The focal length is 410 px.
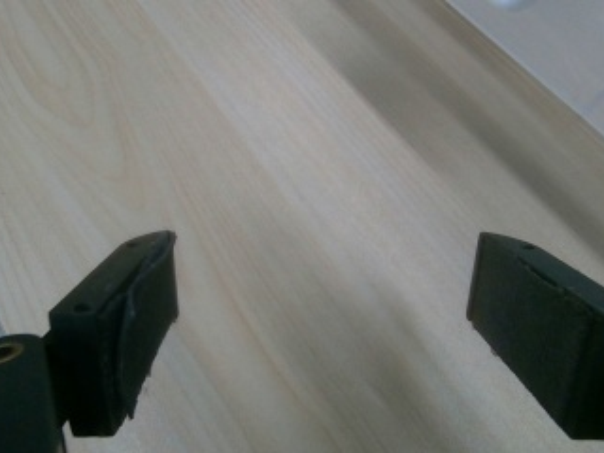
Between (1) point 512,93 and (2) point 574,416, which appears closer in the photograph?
(2) point 574,416

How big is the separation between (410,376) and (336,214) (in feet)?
0.191

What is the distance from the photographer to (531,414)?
12.6cm

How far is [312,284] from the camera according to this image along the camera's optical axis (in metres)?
0.139

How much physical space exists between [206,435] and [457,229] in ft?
0.350

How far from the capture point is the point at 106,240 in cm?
14.5

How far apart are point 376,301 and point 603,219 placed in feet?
0.274

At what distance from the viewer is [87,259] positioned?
0.143m

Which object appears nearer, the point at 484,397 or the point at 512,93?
the point at 484,397

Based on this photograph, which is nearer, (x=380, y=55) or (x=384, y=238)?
(x=384, y=238)

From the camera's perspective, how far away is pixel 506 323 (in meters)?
0.087

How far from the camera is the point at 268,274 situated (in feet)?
0.461

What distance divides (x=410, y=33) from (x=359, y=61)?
2.5cm

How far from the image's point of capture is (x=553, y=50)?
166 millimetres

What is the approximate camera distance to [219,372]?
5.16 inches

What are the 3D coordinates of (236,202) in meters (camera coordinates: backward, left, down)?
(-0.149, 0.024, -0.009)

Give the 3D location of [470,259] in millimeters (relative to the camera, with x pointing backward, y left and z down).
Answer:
(-141, -57, 11)

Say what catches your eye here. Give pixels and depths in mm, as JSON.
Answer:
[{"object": "box wall", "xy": [601, 76], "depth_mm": 162}]
